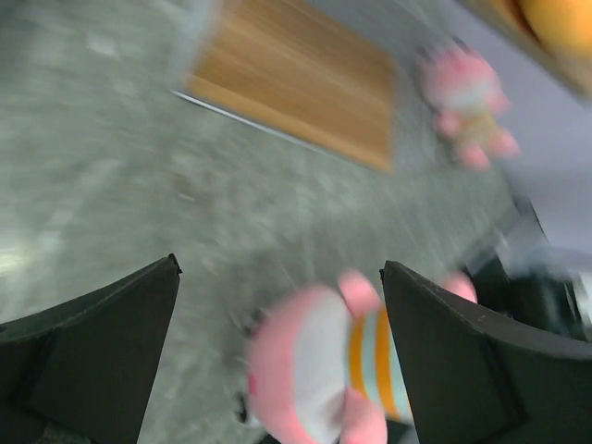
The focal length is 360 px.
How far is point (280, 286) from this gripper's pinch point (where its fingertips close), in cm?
26.0

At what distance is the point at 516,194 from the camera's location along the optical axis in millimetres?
741

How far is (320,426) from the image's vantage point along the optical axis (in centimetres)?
23.8

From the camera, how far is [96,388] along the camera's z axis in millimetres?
89

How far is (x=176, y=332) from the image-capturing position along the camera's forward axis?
13.33 inches

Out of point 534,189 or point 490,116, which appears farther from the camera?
point 534,189

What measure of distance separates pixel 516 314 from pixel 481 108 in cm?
31.3

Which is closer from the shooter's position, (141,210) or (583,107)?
(141,210)

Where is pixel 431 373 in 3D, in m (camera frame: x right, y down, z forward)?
(0.036, 0.040, 0.096)

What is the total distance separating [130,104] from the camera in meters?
0.35

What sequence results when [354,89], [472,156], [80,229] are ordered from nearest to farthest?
1. [80,229]
2. [354,89]
3. [472,156]

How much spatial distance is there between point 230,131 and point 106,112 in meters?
0.12

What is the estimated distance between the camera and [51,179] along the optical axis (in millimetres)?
303

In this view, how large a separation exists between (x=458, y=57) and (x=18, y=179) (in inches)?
22.34

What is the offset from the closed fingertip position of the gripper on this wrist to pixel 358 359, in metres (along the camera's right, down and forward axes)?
(0.048, 0.073, 0.092)

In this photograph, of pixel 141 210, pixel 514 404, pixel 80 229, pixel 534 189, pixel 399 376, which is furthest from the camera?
pixel 534 189

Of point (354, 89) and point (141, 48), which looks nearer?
point (141, 48)

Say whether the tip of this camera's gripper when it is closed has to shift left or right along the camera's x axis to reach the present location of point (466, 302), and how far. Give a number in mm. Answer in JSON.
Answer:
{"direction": "right", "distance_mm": 53}

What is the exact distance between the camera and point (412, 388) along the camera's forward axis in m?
0.11

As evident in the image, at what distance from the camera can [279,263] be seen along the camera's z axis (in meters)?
0.41

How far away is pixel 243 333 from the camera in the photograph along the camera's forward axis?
0.37 meters

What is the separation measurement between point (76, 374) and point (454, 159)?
0.64 m

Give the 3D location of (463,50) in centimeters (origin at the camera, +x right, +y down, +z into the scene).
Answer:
(25.4, -26.2, 53.9)

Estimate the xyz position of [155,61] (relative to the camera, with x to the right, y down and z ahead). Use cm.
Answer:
(-14.2, -16.6, 36.6)

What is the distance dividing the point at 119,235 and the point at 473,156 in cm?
51.5

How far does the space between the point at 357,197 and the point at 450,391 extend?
0.41 m

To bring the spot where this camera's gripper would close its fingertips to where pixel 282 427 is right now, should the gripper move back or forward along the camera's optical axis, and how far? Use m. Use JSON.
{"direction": "forward", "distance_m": 0.090}
